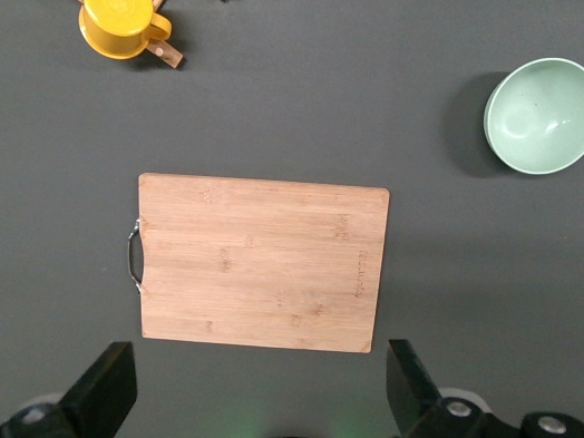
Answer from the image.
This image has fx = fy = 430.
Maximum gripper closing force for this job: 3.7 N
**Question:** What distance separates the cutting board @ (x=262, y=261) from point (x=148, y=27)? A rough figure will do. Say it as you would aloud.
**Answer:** thirty-two centimetres

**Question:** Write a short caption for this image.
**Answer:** Cutting board, bowl and mug on grey

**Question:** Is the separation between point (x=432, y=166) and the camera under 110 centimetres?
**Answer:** yes

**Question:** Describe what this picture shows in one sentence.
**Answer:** A wooden cutting board with a metal handle lies on a dark grey surface, with a pale green bowl to the upper right, a yellow mug on a wooden piece at the top left, and black gripper fingers at the bottom.

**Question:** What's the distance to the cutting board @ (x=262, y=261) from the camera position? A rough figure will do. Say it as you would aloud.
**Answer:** sixty centimetres

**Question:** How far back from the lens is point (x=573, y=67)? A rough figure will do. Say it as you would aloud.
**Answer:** forty-nine centimetres

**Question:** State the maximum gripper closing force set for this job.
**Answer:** 3.7 N

